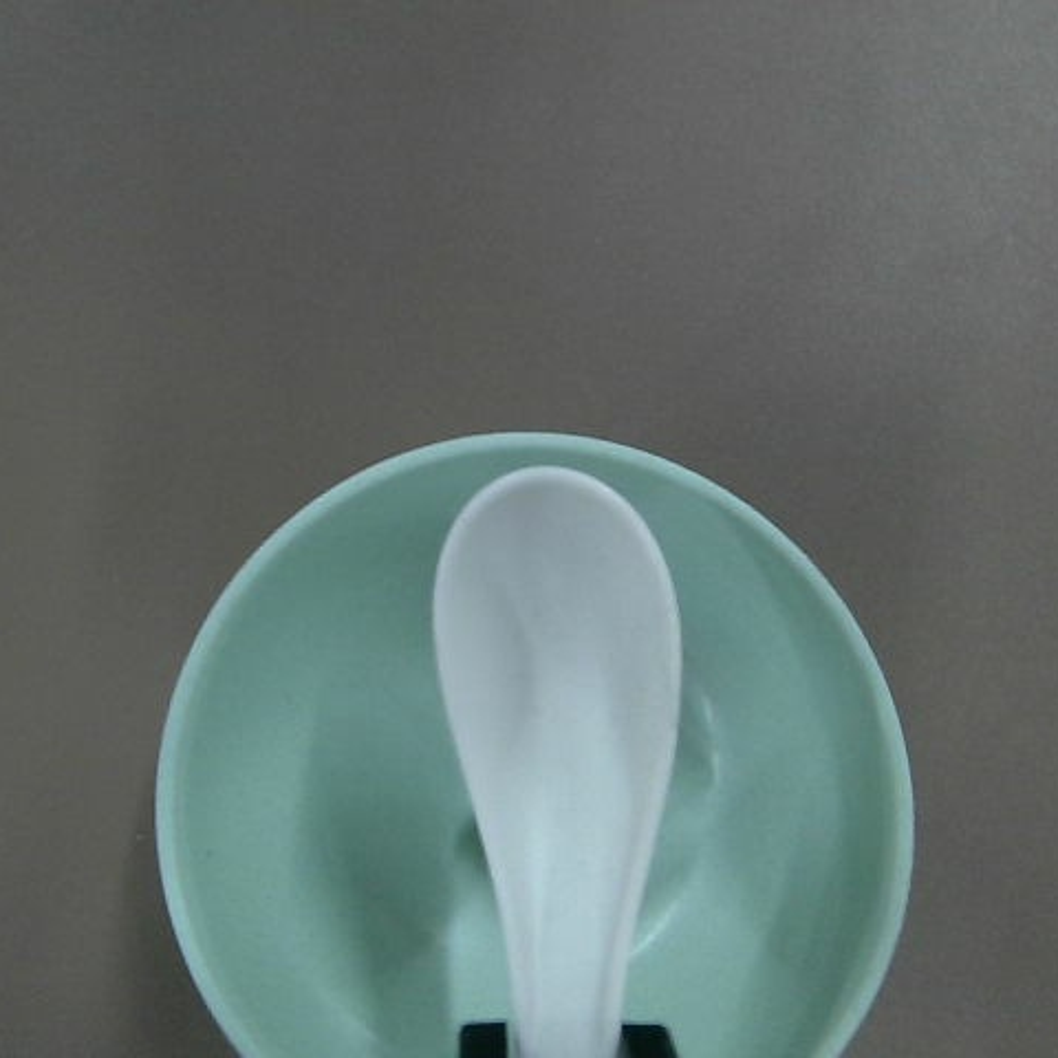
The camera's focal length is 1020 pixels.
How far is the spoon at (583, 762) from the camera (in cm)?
16.2
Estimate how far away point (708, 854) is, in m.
0.215
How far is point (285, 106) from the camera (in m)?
0.256
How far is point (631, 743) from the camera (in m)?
0.163
